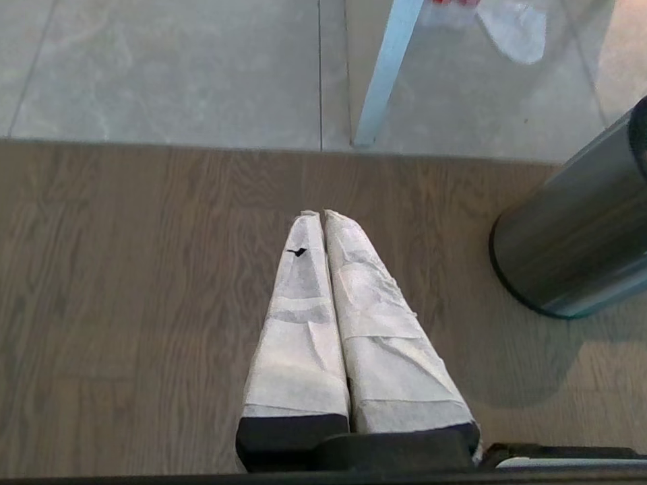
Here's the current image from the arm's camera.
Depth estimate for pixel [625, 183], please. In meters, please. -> 0.550
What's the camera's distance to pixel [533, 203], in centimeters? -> 73.6
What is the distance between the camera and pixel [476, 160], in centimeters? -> 91.5
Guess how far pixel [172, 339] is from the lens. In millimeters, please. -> 694
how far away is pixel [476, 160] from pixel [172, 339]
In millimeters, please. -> 680
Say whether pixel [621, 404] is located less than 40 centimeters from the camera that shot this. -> No.
